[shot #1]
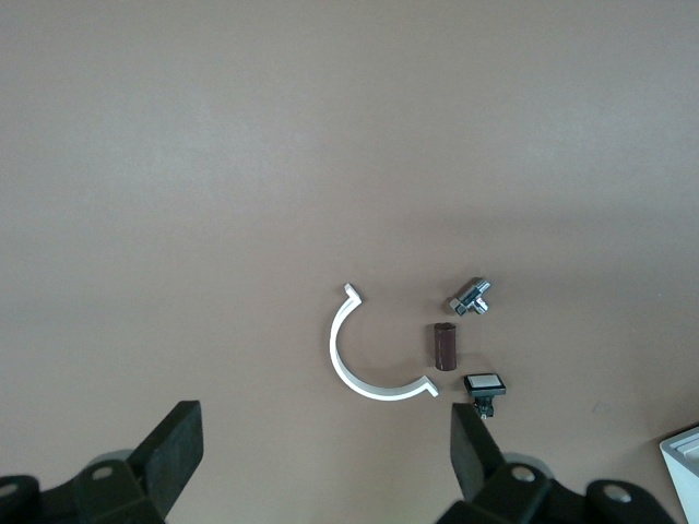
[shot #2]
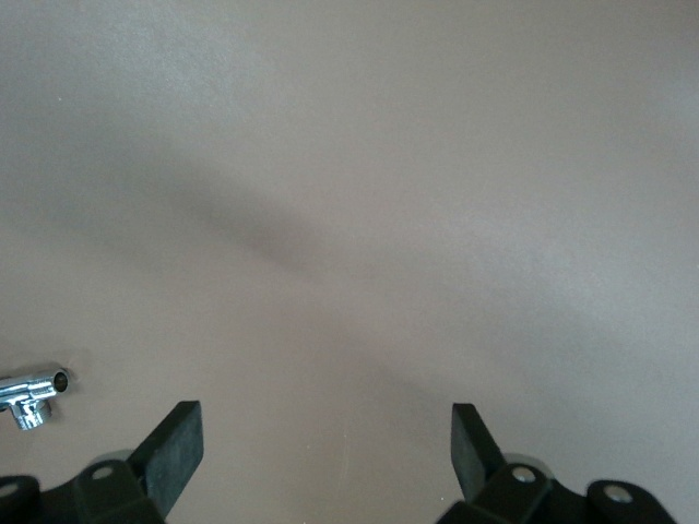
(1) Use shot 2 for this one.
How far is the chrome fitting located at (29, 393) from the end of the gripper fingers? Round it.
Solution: 25 cm
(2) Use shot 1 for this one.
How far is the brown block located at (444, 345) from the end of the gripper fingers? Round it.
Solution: 43 cm
